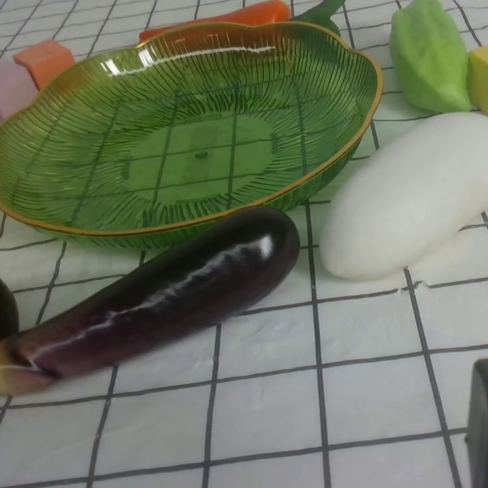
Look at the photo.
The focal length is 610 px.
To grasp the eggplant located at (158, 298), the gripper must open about 3.5 cm.
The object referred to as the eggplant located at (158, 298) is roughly 15.1 cm long.
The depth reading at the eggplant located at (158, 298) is 27.8 cm.
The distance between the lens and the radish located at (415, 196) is 29.5 cm.
